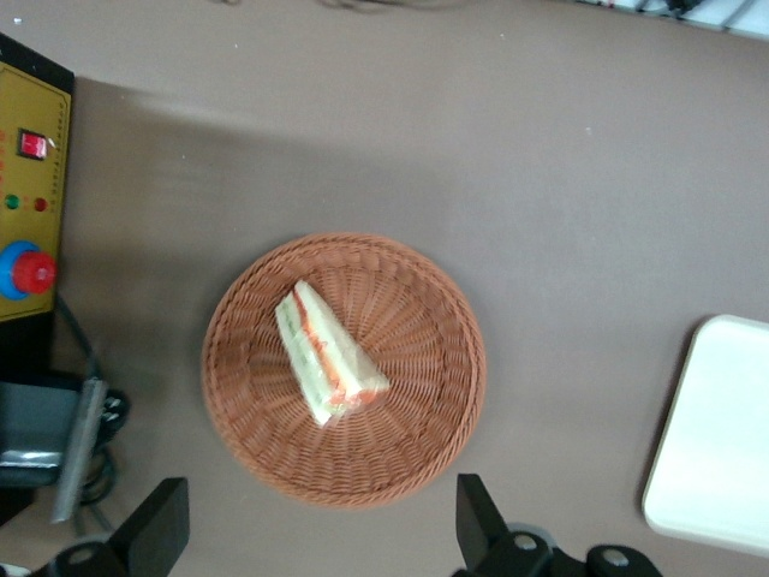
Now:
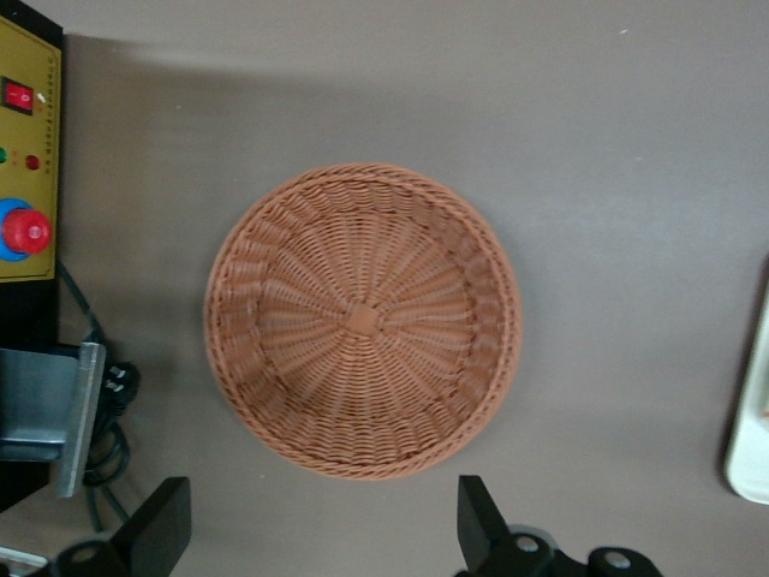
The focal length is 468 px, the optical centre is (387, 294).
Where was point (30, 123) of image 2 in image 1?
[41, 168]
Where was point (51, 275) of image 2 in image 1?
[48, 308]
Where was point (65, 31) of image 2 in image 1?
[75, 76]
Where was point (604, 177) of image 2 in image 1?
[563, 252]
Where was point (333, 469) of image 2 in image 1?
[314, 497]
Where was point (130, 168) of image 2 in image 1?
[132, 210]
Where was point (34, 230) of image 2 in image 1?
[41, 272]
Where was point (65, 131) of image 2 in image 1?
[69, 169]
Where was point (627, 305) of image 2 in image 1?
[574, 362]
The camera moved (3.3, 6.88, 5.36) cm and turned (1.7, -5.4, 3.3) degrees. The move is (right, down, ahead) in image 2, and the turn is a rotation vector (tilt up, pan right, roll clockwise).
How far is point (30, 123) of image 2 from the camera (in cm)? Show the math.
Match in image 1: (41, 168)
Lens distortion: small
With the camera's turn undone = (41, 168) rotated by (-1.7, 5.4, -3.3) degrees = (101, 208)
Parallax in y = 208 − 123 = 85 px
Pixels from centre = 208 − 294 = -86 px
Depth = (focal length × move down − pixels from centre × move ahead) ÷ parallax = (468 × 6.88 − (-86) × 5.36) ÷ 85 = (3219.84 − (-460.96)) ÷ 85 = 3680.8 ÷ 85 = 43.3 cm
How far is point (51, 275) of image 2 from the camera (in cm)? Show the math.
Match in image 1: (48, 308)
Lens distortion: small
With the camera's turn undone = (48, 308) rotated by (-1.7, 5.4, -3.3) degrees = (112, 338)
Parallax in y = 338 − 275 = 63 px
Pixels from centre = 338 − 294 = 44 px
Depth = (focal length × move down − pixels from centre × move ahead) ÷ parallax = (468 × 6.88 − 44 × 5.36) ÷ 63 = (3219.84 − 235.84) ÷ 63 = 2984 ÷ 63 = 47.4 cm
